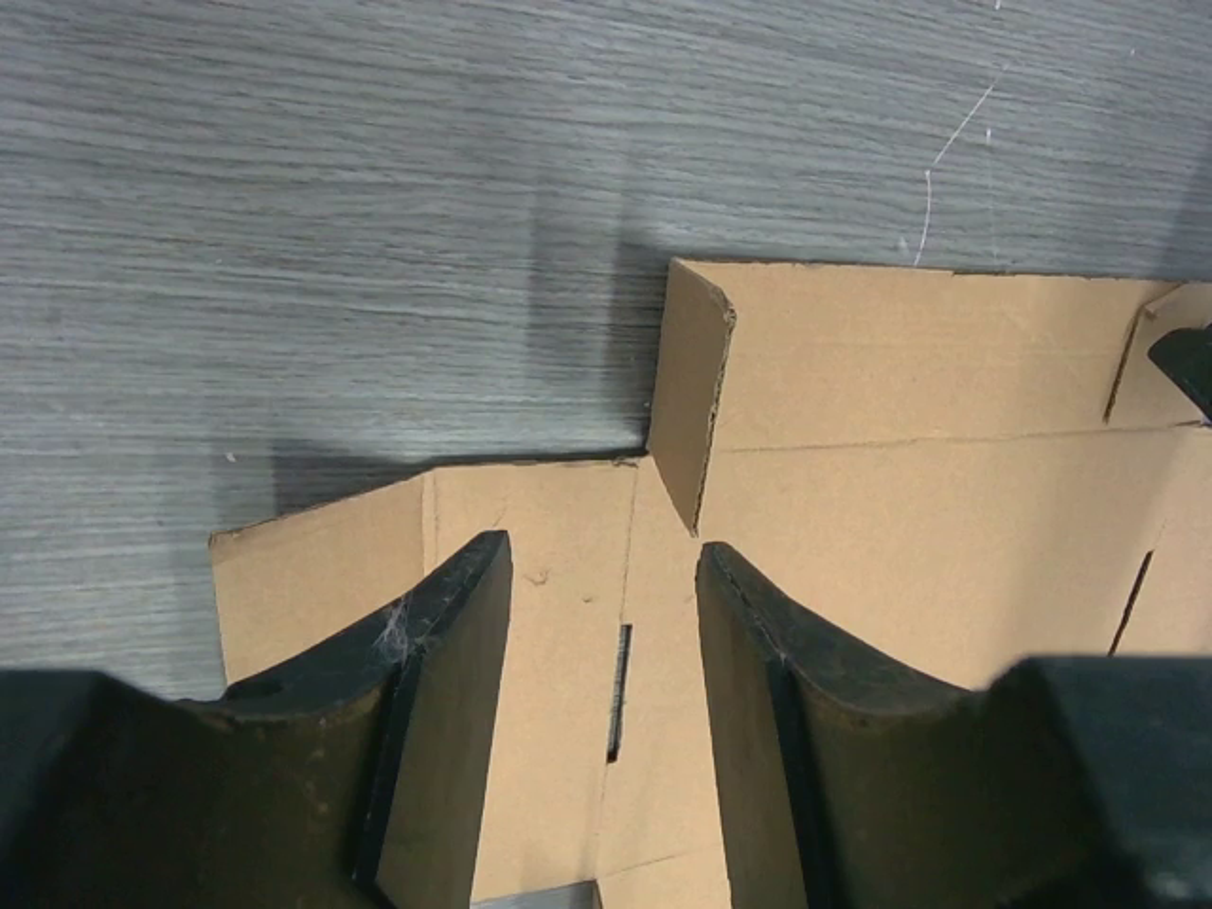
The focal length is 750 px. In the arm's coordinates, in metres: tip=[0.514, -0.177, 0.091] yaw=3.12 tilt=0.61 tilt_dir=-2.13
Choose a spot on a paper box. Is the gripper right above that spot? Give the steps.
Paper box: at (957, 459)
Spot straight below the gripper: (512, 431)
Error right in the image: about 0.167 m
Error up in the image: about -0.027 m
Image right, in the arm's axes = (cos(yaw), sin(yaw)) = (cos(3.12), sin(3.12)) = (-1.000, 0.022)
Image up, in the arm's axes = (-sin(yaw), cos(yaw)) = (-0.022, -1.000)
Move = error right * image right + error up * image up = 0.167 * (-1.000, 0.022) + (-0.027) * (-0.022, -1.000) = (-0.166, 0.031) m
New position = tip + move = (0.514, -0.177) + (-0.166, 0.031) = (0.348, -0.146) m
Distance to move = sqrt((-0.166)^2 + 0.031^2) = 0.169 m
Lined up (within 0.02 m)? 0.169 >= 0.02, so no
